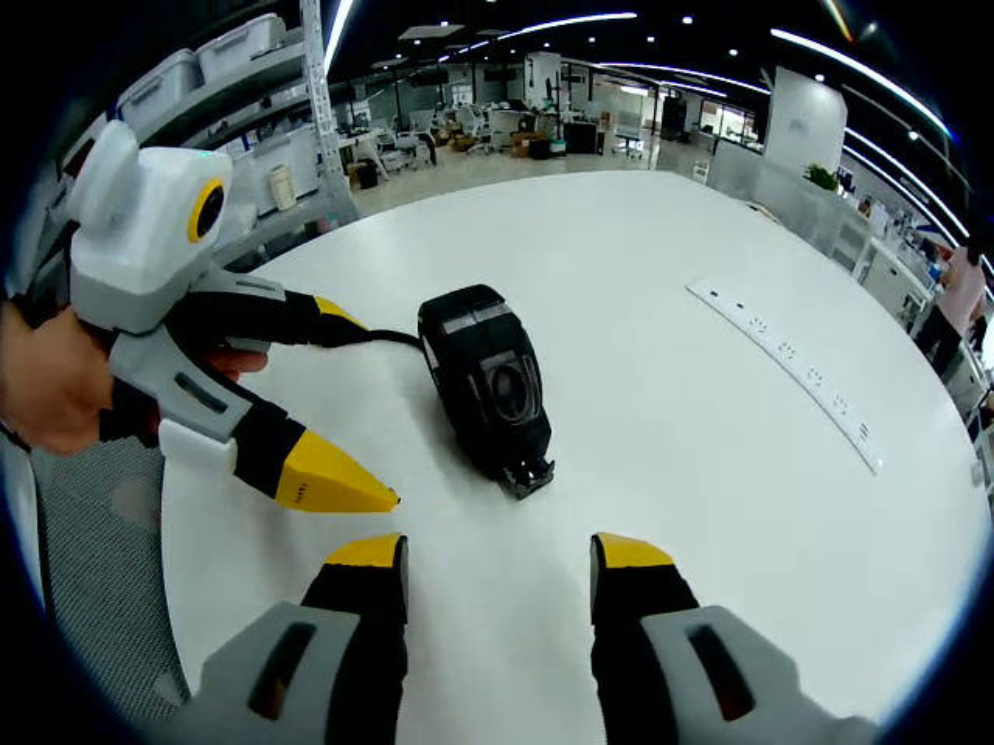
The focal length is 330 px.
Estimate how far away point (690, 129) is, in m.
3.922
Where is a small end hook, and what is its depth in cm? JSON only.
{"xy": [527, 474], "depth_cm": 16.9}
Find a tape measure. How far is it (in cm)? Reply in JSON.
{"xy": [490, 381], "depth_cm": 14.5}
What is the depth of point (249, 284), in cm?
14.0
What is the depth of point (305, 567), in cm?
14.5
